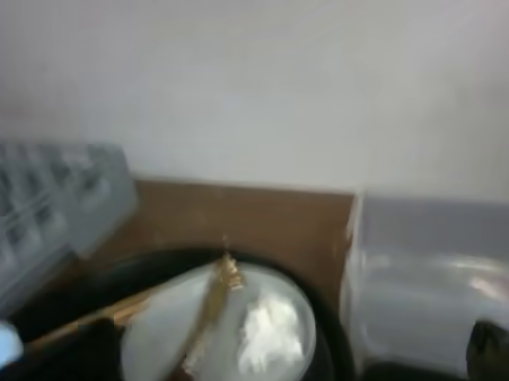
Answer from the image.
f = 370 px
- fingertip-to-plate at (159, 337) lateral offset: left by 13.6 cm
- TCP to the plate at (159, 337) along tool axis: 20.9 cm
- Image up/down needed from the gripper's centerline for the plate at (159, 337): down
